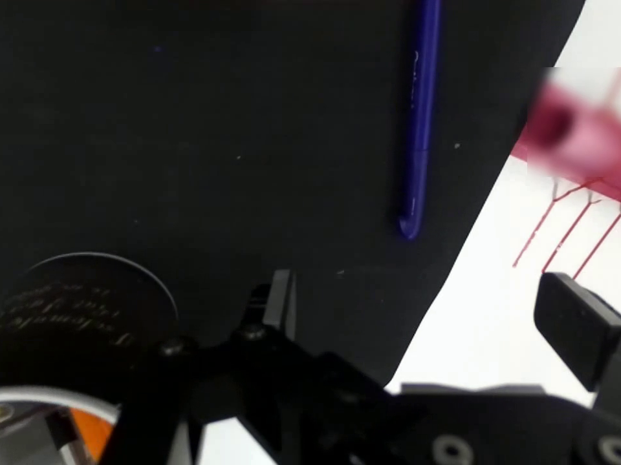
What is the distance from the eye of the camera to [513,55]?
22.9 centimetres

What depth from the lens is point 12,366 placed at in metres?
0.151

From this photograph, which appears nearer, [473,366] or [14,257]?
[14,257]

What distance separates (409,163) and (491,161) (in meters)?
0.054

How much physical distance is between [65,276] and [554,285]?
203 millimetres

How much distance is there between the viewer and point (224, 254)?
0.243 m

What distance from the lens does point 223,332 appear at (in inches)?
10.38

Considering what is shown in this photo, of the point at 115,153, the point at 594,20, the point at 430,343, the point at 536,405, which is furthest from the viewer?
the point at 430,343

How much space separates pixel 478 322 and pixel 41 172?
0.907 ft

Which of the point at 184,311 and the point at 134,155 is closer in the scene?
the point at 134,155

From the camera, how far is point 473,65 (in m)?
0.226

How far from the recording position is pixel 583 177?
10.21 inches

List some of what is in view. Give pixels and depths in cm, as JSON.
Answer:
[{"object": "black mat", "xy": [307, 193], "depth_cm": 23.8}, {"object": "cup", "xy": [69, 310], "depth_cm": 18.3}, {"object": "blue pen", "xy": [420, 123], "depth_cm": 22.3}]

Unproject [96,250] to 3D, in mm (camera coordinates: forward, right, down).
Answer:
(229, -108, 9)

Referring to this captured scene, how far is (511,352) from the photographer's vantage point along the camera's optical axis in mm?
326

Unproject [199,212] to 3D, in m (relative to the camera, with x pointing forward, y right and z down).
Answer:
(0.230, -0.057, -0.011)

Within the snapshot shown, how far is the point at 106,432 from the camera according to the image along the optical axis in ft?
0.572

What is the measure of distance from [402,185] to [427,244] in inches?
1.76
